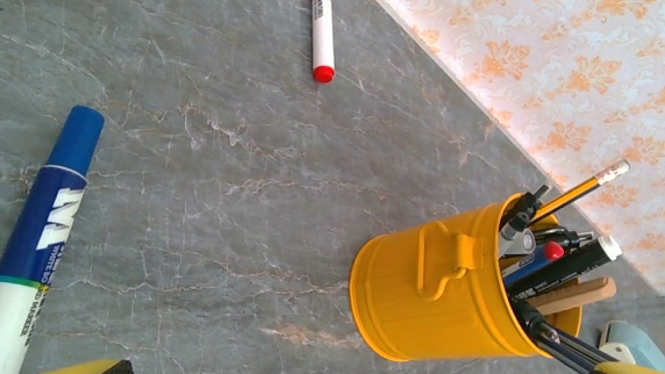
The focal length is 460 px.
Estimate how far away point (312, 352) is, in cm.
27.8
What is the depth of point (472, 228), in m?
0.250
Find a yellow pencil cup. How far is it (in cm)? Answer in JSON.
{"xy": [427, 296], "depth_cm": 25.0}
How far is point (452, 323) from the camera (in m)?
0.251
